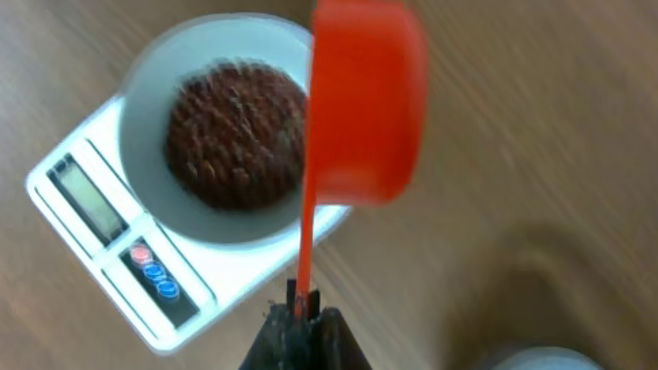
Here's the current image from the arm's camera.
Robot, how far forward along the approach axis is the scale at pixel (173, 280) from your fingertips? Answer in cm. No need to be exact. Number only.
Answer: 17
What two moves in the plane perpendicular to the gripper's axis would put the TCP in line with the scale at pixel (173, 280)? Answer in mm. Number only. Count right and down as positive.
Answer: -96, 123
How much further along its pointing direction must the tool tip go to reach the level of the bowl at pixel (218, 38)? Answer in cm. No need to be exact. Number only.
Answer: 17
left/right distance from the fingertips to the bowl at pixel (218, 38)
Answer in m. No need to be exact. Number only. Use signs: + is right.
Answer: -0.05
